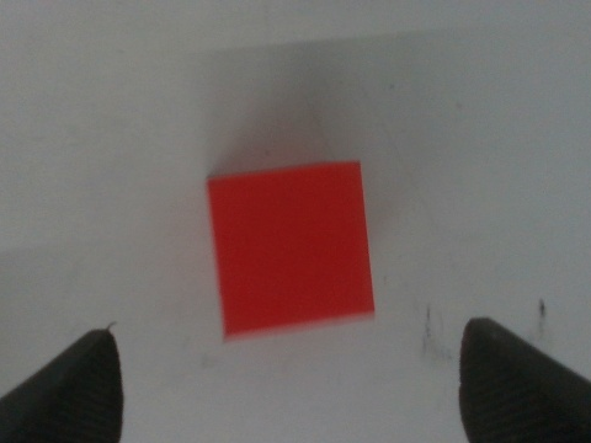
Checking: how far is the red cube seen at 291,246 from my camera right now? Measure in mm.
About 179 millimetres
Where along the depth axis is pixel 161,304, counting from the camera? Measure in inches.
About 8.8 inches
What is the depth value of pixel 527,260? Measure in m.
About 0.251 metres
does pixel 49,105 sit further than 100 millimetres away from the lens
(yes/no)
Yes
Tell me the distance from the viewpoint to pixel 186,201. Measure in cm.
About 22.2 centimetres
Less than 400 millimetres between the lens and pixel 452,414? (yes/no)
Yes
